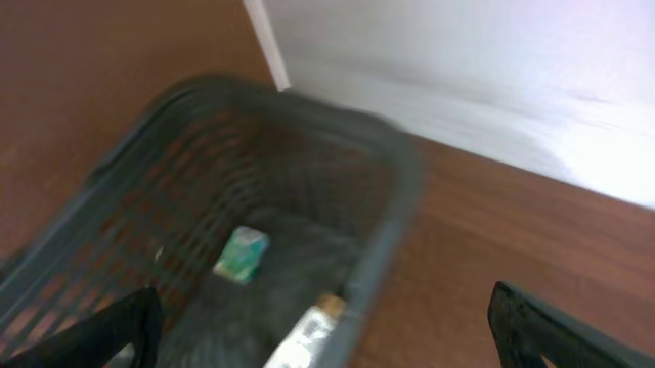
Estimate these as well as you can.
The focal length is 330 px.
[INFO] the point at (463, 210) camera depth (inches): 22
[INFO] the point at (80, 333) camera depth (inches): 3
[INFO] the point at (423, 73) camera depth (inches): 21
